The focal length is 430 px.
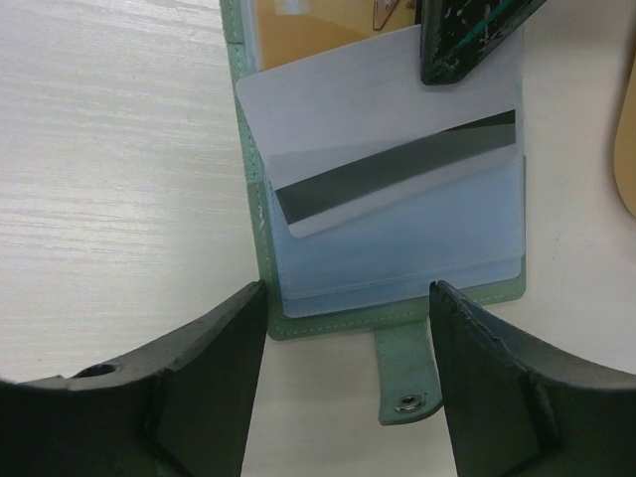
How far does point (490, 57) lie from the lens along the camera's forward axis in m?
0.141

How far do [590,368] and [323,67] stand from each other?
0.108 m

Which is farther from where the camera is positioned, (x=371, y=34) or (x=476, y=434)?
(x=371, y=34)

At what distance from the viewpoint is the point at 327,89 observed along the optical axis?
135 millimetres

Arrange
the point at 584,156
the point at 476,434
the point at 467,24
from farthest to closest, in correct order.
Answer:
the point at 584,156
the point at 467,24
the point at 476,434

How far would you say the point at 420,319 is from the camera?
0.537ft

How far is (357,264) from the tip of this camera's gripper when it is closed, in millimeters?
9

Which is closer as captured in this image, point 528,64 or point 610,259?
point 528,64

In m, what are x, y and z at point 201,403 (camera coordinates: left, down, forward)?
(0.023, 0.032, 0.086)

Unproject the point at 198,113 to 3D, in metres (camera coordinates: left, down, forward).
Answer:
(0.038, -0.040, 0.140)

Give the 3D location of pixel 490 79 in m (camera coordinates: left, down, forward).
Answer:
(-0.059, -0.055, 0.142)

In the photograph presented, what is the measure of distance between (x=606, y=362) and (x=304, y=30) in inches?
7.56

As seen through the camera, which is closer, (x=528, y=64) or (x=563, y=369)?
(x=563, y=369)

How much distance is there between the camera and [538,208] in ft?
0.546

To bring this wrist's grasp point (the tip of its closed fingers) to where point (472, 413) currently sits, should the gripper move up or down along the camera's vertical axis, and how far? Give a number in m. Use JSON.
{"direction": "down", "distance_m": 0.022}

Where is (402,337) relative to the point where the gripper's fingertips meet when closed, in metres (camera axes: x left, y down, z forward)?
(-0.023, 0.021, 0.015)

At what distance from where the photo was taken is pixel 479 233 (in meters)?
0.156

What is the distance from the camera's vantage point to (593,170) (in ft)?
0.548

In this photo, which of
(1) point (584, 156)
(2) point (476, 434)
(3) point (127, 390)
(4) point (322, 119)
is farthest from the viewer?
(1) point (584, 156)

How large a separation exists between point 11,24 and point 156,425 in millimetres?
125

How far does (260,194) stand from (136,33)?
60 millimetres

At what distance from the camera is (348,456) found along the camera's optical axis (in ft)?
0.573

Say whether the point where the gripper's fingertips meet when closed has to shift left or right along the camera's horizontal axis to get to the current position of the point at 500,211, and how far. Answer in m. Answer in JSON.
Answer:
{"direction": "right", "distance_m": 0.058}

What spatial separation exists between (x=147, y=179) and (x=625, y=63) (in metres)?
0.184

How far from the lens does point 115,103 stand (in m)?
0.136

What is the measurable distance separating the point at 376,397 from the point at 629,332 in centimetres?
12.4

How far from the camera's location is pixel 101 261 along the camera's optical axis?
14.5cm
